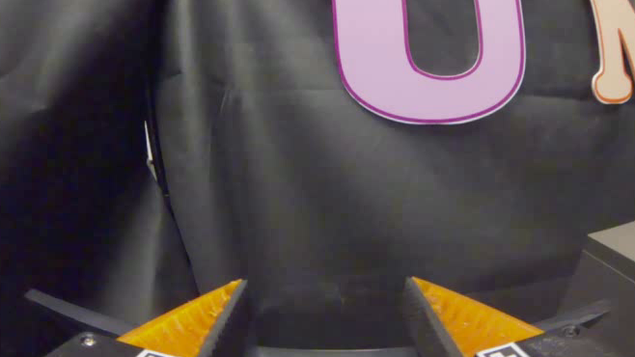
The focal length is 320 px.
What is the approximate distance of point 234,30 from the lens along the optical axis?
33.8 centimetres

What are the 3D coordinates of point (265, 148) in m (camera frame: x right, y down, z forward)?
(-0.062, -0.041, 0.372)

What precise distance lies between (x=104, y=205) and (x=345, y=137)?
0.31 m

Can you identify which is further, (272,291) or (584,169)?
(272,291)

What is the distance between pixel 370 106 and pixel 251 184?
17.9 centimetres

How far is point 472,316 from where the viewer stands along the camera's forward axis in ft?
0.34

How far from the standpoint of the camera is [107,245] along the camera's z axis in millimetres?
334

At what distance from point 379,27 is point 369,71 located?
0.06 m

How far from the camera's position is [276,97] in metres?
0.36

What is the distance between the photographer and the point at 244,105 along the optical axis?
363 millimetres

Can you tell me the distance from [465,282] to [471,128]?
233 mm

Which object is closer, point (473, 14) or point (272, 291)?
point (473, 14)

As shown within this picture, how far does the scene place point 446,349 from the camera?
8.4 centimetres

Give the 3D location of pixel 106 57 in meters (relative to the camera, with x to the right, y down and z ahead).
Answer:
(-0.243, -0.150, 0.275)

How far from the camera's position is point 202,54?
349 millimetres

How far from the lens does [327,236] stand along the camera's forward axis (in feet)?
1.28

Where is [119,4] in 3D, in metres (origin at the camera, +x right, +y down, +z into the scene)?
(-0.238, -0.225, 0.261)

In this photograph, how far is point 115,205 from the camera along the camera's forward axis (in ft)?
1.15

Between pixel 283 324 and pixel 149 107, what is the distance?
0.40 m

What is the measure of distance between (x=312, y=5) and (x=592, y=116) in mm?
399
